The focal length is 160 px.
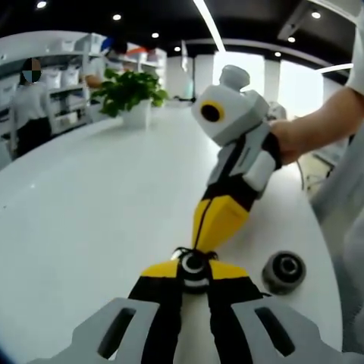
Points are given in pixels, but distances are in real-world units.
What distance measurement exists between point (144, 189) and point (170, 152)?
175mm

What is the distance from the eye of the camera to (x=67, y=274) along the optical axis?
11.6cm

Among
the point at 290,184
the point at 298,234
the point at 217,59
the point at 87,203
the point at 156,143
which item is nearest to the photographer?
the point at 298,234

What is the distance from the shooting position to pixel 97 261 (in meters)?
0.137

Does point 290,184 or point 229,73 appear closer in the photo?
point 229,73

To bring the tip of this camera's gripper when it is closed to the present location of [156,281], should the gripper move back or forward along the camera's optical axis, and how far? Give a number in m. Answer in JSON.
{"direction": "back", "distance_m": 0.041}

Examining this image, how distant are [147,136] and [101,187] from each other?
33.8 cm

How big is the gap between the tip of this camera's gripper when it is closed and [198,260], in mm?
8

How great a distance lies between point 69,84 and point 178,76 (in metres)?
3.723

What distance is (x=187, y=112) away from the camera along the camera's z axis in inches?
45.88

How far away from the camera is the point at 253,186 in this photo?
0.117 m

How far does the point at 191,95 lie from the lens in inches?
74.51

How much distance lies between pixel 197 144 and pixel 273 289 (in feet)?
1.325

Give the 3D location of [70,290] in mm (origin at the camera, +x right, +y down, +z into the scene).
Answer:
(-109, 103, 101)

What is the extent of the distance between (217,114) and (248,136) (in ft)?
0.130

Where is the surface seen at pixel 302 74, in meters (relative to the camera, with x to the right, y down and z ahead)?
(3.676, -3.401, 3.092)

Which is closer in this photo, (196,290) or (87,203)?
(196,290)

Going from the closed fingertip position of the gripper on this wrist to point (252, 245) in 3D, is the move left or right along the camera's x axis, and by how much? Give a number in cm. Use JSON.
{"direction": "right", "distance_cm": 6.5}

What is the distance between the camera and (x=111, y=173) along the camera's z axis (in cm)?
30.6

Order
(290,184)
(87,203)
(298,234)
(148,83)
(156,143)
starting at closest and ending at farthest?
(298,234) < (87,203) < (290,184) < (156,143) < (148,83)

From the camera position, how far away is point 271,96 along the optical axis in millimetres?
3909

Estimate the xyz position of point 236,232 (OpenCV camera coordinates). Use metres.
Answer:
(0.063, 0.058, 0.171)

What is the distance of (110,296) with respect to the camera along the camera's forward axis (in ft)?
0.346

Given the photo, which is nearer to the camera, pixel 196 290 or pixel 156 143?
pixel 196 290

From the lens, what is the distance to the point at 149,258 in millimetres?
144

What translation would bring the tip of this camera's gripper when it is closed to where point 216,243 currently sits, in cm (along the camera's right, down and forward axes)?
(1.8, -1.2, 0.7)

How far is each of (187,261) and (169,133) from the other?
52.3 centimetres
